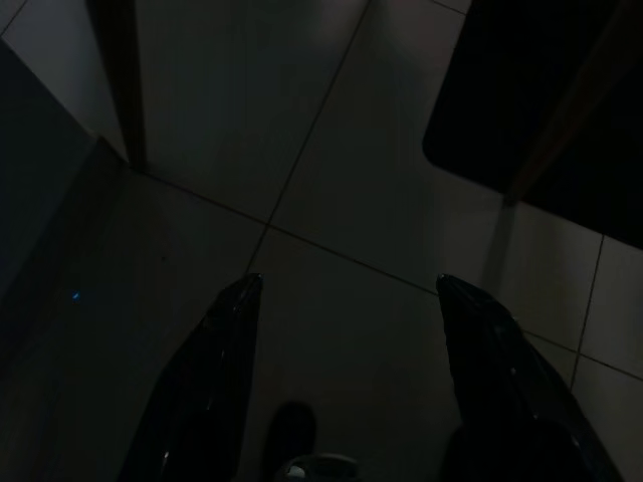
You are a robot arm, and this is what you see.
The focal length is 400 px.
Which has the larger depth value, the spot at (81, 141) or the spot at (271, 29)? the spot at (271, 29)
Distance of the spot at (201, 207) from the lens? 28.9 inches
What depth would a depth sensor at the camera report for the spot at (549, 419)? 2.6 inches
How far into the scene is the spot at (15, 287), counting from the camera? 24.5 inches
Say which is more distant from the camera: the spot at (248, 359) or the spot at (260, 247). the spot at (260, 247)
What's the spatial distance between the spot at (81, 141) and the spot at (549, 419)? 28.6 inches
